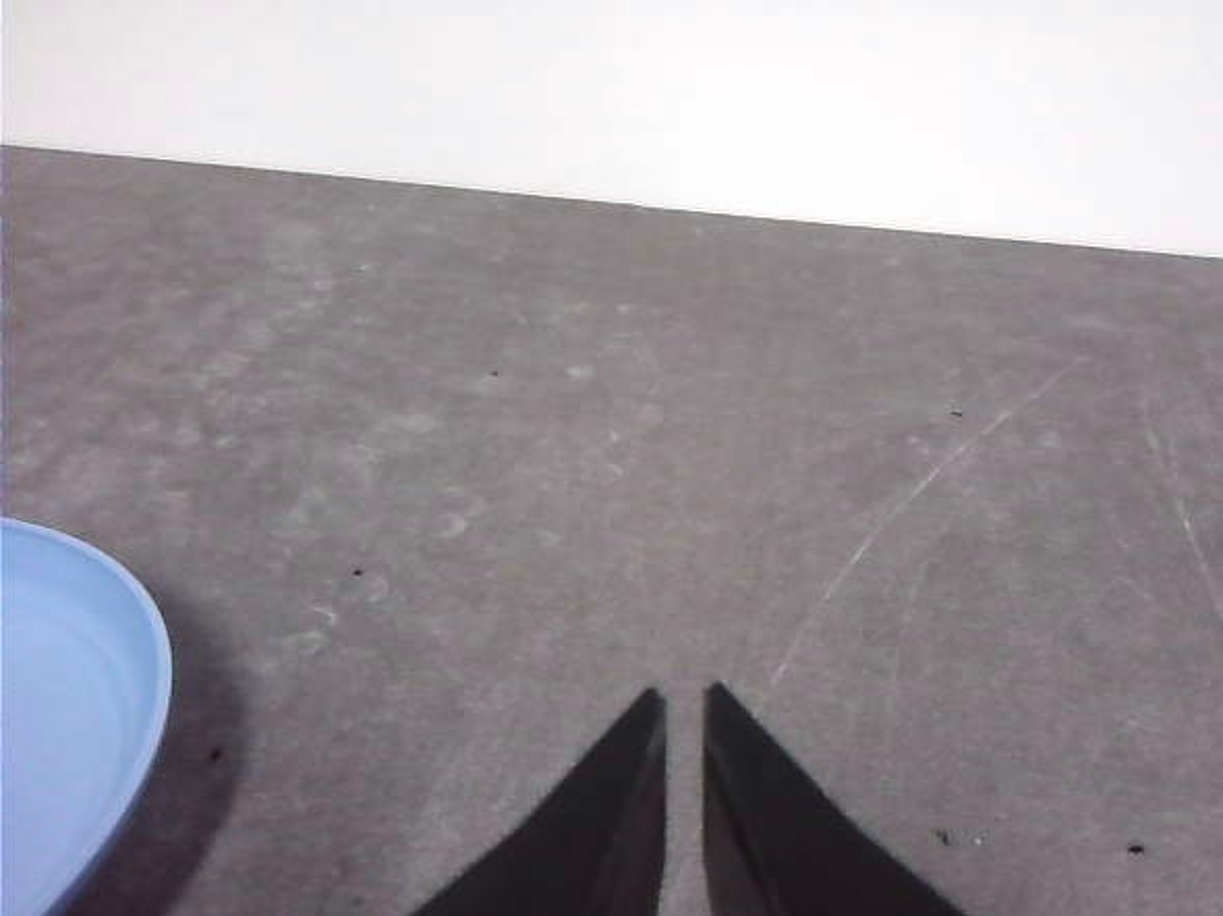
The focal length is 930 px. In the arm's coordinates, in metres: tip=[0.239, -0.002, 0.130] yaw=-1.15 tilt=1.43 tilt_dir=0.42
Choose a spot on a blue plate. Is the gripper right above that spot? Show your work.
Blue plate: at (86, 682)
Going straight down, the gripper lands: below the image
Offset right in the image ~ -0.162 m
Offset up in the image ~ 0.109 m
Image right, in the arm's axes = (cos(yaw), sin(yaw)) = (cos(-1.15), sin(-1.15)) = (0.408, -0.913)
Image up, in the arm's axes = (-sin(yaw), cos(yaw)) = (0.913, 0.408)
Move = offset right * image right + offset up * image up = -0.162 * (0.408, -0.913) + 0.109 * (0.913, 0.408) = (0.033, 0.192) m
Goal = tip + move = (0.239, -0.002) + (0.033, 0.192) = (0.272, 0.190) m
Length of the move = sqrt(0.033**2 + 0.192**2) = 0.195 m
Lined up (within 0.02 m)? 0.195 >= 0.02, so no
